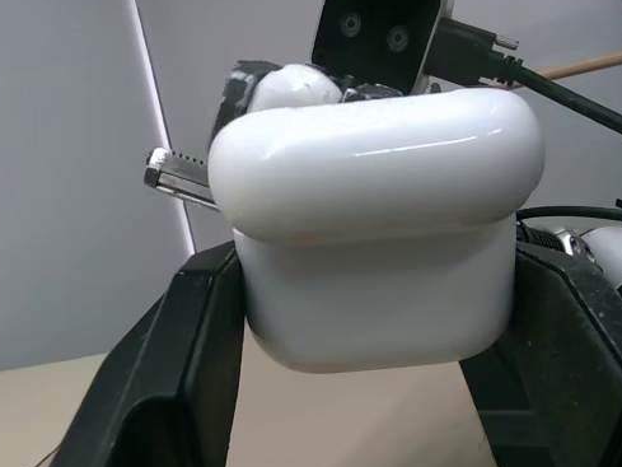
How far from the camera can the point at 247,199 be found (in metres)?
0.073

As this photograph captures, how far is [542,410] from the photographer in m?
0.076

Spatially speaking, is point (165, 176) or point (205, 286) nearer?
point (205, 286)

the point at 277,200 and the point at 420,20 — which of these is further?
the point at 420,20

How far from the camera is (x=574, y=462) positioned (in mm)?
67

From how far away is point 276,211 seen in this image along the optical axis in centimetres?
7.3

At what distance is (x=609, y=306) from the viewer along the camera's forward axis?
0.068 meters

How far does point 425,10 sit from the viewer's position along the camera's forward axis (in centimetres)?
16.9

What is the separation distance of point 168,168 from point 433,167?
85 mm

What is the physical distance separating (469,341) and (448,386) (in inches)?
14.41

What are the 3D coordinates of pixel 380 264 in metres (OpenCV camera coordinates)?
(0.012, 0.005, 0.084)

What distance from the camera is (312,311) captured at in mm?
87

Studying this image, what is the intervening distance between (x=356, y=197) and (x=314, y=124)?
1.3 centimetres

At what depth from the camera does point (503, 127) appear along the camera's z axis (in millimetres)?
71

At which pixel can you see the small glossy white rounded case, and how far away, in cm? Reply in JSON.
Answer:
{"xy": [383, 224], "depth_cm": 7.5}

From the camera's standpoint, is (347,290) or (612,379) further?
(347,290)

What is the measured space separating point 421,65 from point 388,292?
11.4 cm

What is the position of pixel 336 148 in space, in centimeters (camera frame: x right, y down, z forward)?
(0.4, -1.2, 7.2)
